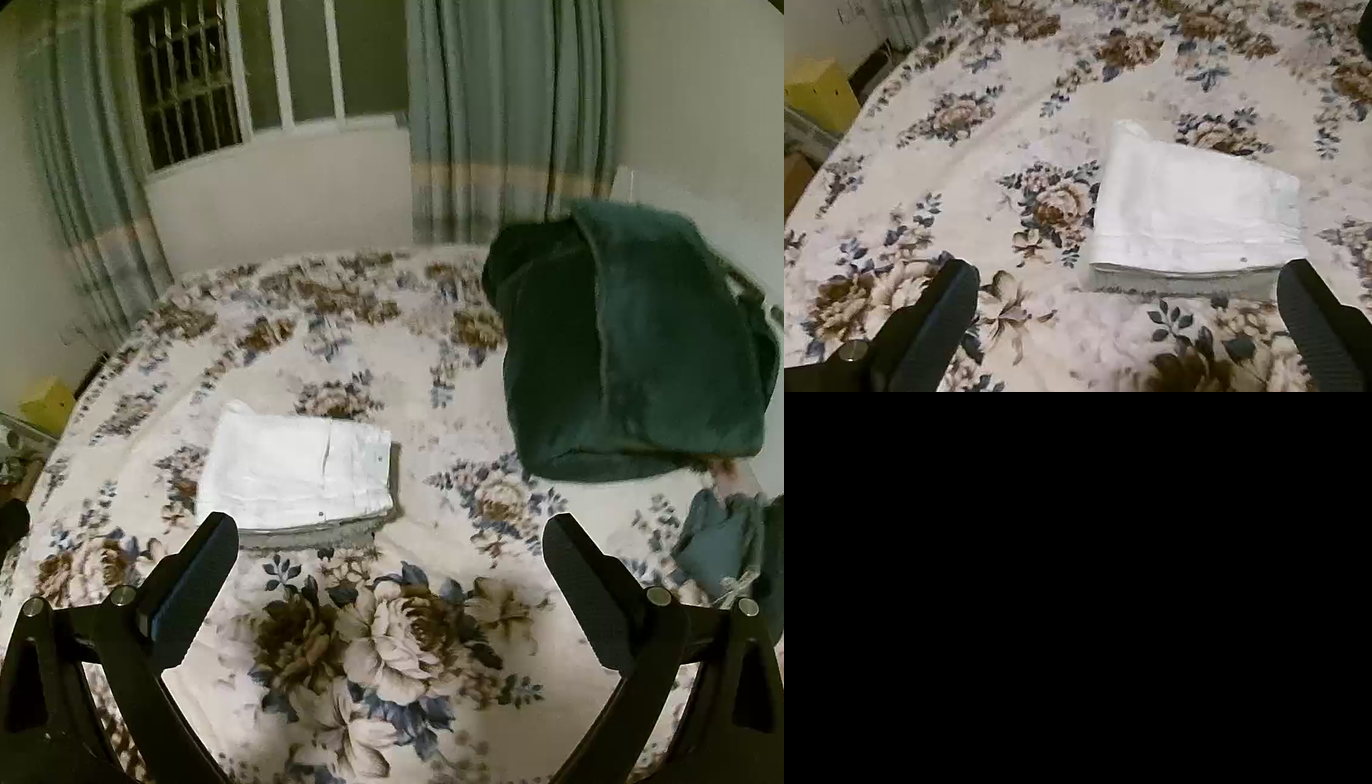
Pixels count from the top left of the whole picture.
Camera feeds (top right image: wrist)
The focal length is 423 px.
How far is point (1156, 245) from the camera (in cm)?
53.2
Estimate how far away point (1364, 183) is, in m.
0.728
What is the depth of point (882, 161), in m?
0.813
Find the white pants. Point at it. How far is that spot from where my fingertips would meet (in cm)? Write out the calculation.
Where the fingertips would meet: pixel (1123, 255), depth ~ 13.1 cm
White pants: pixel (1194, 210), depth ~ 57.6 cm
Forward = object depth - fingertip depth = 57.6 - 13.1 = 44.5 cm
Right of the fingertips ~ 9.7 cm
Down from the fingertips ~ 5.7 cm
Straight-line distance = sqrt(forward**2 + right**2 + down**2) = sqrt(44.5**2 + 9.7**2 + 5.7**2) = 45.9 cm
